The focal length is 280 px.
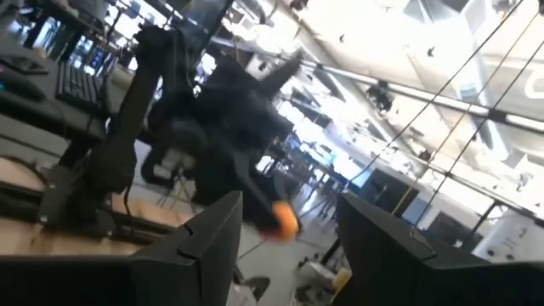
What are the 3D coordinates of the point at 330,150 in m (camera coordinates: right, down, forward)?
(1.106, -0.081, 5.072)

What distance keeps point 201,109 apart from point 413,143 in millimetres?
5102

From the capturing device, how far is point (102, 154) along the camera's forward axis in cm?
47.9

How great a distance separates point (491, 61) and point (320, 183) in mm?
3010

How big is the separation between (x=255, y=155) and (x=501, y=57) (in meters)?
3.411

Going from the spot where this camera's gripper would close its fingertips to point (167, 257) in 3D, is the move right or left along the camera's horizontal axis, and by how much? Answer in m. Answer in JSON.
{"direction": "left", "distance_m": 0.032}

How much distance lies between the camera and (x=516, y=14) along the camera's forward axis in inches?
91.79

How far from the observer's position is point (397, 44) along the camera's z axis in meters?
3.764

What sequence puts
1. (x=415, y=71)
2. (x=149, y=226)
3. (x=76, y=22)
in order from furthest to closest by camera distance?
1. (x=415, y=71)
2. (x=76, y=22)
3. (x=149, y=226)

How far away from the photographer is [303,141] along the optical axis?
202.96 inches

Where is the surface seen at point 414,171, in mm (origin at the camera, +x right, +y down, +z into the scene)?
(2505, 292, 4757)

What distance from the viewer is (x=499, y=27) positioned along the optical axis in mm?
2483

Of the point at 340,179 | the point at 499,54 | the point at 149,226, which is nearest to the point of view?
the point at 149,226

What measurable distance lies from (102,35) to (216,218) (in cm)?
417.4

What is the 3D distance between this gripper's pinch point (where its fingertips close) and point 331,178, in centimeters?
505.5

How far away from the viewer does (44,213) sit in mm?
470

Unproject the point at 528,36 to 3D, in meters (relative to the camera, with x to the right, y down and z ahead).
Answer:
(2.257, -1.034, 2.392)

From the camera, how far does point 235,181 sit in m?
0.238

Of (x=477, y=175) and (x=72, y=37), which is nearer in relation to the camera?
(x=72, y=37)

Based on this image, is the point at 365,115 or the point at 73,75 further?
the point at 365,115

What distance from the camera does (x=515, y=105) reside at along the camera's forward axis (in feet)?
9.156

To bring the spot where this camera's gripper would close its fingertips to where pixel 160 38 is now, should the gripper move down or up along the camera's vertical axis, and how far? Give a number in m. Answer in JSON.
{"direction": "up", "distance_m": 0.238}

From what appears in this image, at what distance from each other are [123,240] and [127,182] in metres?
0.143

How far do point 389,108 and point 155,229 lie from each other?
5.019 metres

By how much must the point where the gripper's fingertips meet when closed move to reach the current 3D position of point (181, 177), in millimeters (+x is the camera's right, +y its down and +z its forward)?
(-88, 2, 133)

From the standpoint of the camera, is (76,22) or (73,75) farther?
(76,22)

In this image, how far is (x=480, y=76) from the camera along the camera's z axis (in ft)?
8.713
